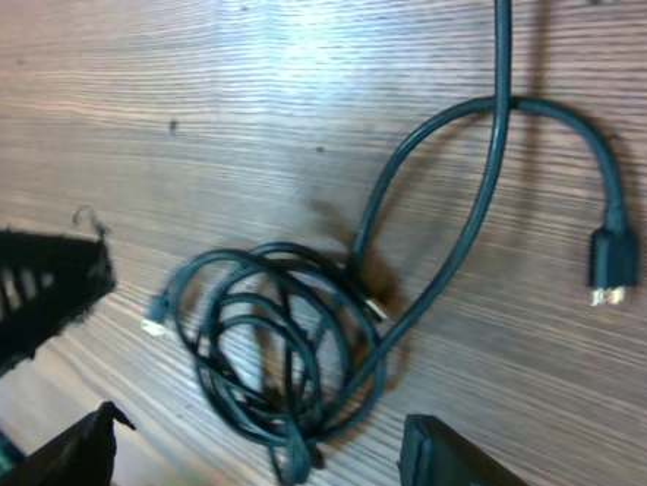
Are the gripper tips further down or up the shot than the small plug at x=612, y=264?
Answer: Down
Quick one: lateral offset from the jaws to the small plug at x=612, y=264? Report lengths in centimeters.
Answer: Right 12.2 centimeters
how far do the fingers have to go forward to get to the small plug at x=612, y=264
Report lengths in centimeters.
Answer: 7.9 centimeters
